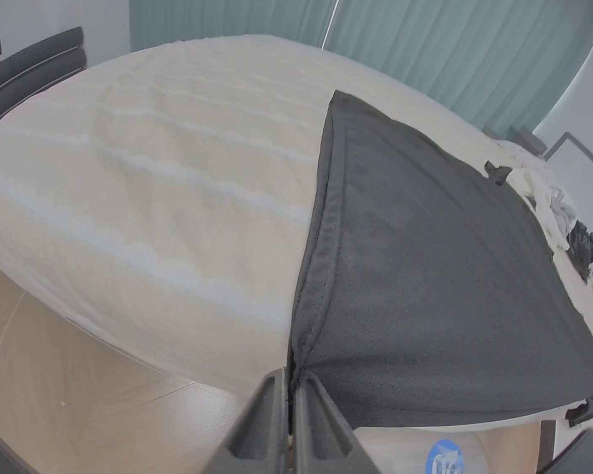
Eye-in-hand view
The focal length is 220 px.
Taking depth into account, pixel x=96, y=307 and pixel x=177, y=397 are 42 centimetres apart.
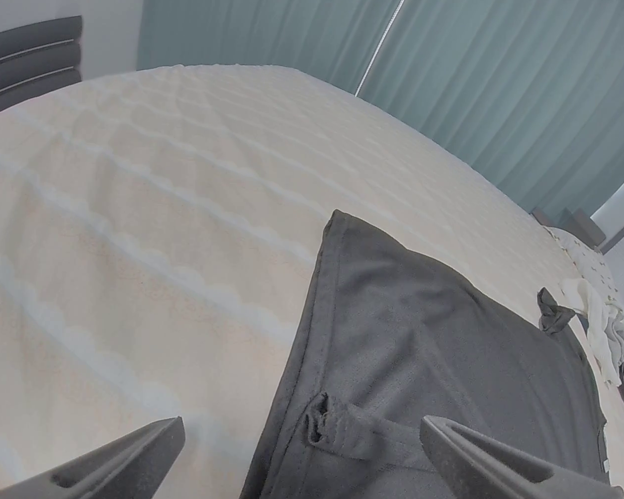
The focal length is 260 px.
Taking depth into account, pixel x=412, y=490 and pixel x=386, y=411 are 5 centimetres apart.
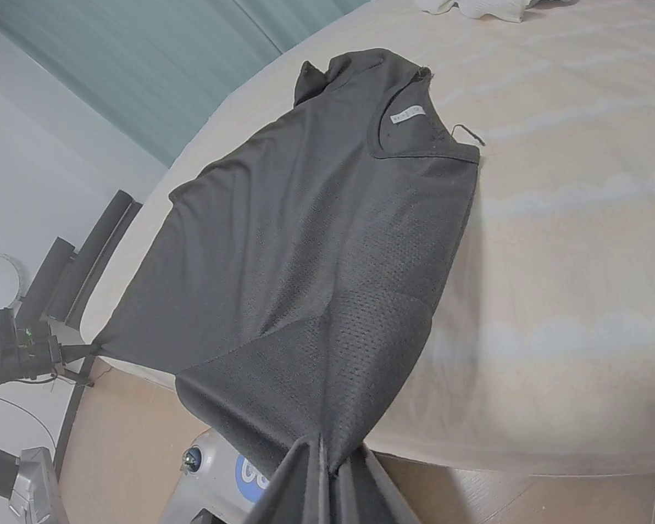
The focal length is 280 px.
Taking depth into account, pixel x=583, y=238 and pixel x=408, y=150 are 13 centimetres apart.
